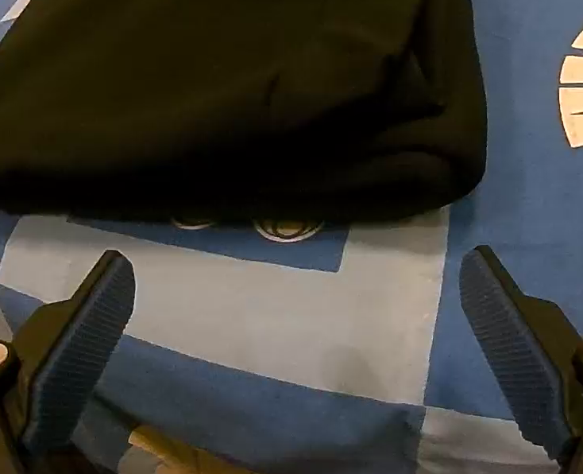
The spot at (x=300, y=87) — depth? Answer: about 0.157 m
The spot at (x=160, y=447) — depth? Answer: about 0.233 m
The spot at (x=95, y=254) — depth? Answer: about 0.225 m
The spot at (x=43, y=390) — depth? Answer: about 0.074 m
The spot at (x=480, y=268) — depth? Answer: about 0.106 m
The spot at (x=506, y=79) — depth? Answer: about 0.198 m
